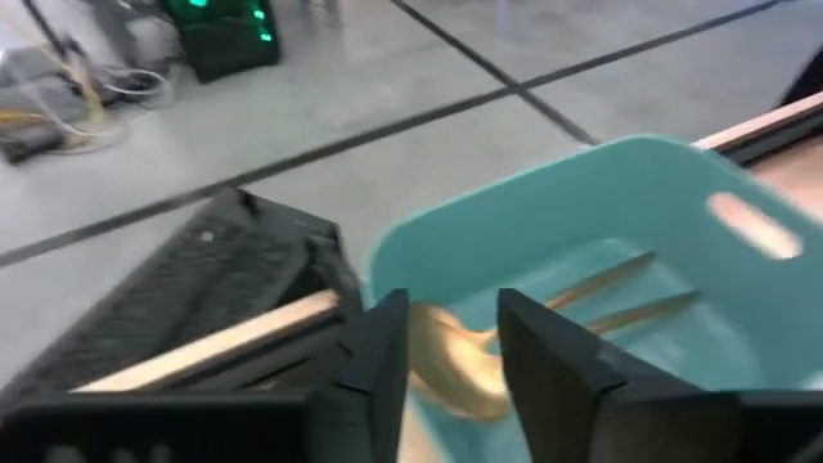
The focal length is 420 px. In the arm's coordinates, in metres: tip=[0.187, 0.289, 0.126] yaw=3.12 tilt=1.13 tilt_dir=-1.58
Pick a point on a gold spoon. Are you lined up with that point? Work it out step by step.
Gold spoon: at (453, 367)
Spot straight below the gripper: (448, 379)
Gap right in the picture ≈ 0.002 m
Gap up in the picture ≈ 0.003 m
Picture right, in the arm's axes = (cos(yaw), sin(yaw)) = (cos(3.12), sin(3.12)) = (-1.000, 0.022)
Picture up, in the arm's axes = (-sin(yaw), cos(yaw)) = (-0.022, -1.000)
Move = gap right × picture right + gap up × picture up = 0.002 × (-1.000, 0.022) + 0.003 × (-0.022, -1.000) = (-0.002, -0.003) m
Goal = tip + move = (0.187, 0.289) + (-0.002, -0.003) = (0.185, 0.286) m
Length of the move = √((-0.002)² + (-0.003)²) = 0.004 m
Lined up (within 0.02 m)? 0.004 < 0.02, so yes
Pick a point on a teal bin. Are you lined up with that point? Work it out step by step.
Teal bin: at (617, 220)
Spot straight below the gripper: (448, 379)
Gap right in the picture ≈ 0.122 m
Gap up in the picture ≈ 0.139 m
Picture right, in the arm's axes = (cos(yaw), sin(yaw)) = (cos(3.12), sin(3.12)) = (-1.000, 0.022)
Picture up, in the arm's axes = (-sin(yaw), cos(yaw)) = (-0.022, -1.000)
Move = gap right × picture right + gap up × picture up = 0.122 × (-1.000, 0.022) + 0.139 × (-0.022, -1.000) = (-0.125, -0.136) m
Goal = tip + move = (0.187, 0.289) + (-0.125, -0.136) = (0.062, 0.153) m
Length of the move = √((-0.125)² + (-0.136)²) = 0.185 m
Lined up (within 0.02 m)? 0.185 ≥ 0.02, so no
